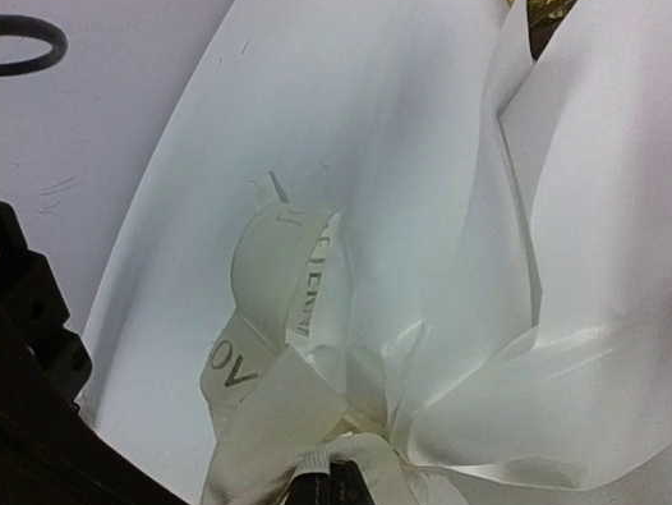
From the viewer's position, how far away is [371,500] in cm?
7.4

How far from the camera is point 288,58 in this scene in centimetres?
39.7

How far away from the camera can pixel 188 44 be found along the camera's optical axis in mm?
609

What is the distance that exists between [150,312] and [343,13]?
1.133ft

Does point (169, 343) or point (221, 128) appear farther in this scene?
point (221, 128)

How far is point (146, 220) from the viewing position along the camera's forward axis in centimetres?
52.2

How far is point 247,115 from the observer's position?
0.411 m

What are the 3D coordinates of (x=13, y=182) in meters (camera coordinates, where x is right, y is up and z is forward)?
(-0.435, 0.097, 0.480)

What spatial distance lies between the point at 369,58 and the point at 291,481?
293 millimetres

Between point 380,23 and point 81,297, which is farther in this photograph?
point 81,297

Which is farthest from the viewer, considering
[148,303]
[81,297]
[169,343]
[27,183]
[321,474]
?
[81,297]

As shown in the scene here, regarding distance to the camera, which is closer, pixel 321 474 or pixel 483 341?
pixel 321 474

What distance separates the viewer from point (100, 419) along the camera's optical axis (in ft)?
1.444

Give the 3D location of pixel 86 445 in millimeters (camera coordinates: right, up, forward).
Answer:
(-45, -35, 66)

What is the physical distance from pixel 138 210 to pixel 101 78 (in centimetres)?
20.3

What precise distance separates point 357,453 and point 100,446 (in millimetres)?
61

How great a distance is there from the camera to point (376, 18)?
317 millimetres

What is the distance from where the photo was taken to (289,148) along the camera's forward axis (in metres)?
0.335

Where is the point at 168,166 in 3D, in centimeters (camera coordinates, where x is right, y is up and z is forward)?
(-21.4, 11.0, 52.9)

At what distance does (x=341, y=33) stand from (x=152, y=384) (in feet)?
1.157

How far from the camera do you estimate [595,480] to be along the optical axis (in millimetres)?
127

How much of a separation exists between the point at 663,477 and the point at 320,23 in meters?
0.416

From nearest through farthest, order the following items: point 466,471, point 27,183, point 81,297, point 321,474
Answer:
point 321,474 < point 466,471 < point 27,183 < point 81,297
